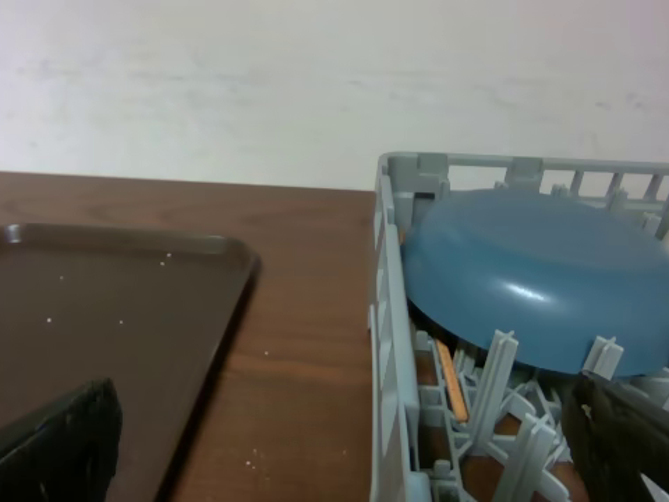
Q: Compute the depth of the surface at [542, 354] in camera coordinates. [mm]
A: around 251 mm
Q: Distance of the surface at [452, 452] from camera < 100 mm?
A: nope
Q: Where along the depth axis is the surface at [639, 133], counting from the camera? [mm]
A: around 555 mm
Q: Find the distance between the surface at [21, 34] and the surface at [657, 29]. [mm]
A: around 757 mm
Q: Find which of the surface at [657, 29] and the surface at [265, 359] lies farther from the camera.
A: the surface at [657, 29]
Q: Tell me how far it is between the surface at [265, 359] and the surface at [42, 444]. [mm]
A: around 275 mm
Q: What depth does the camera see the surface at [21, 34] at? [mm]
A: around 561 mm
Q: the camera and the surface at [42, 444] more than 92 mm apart?
A: nope
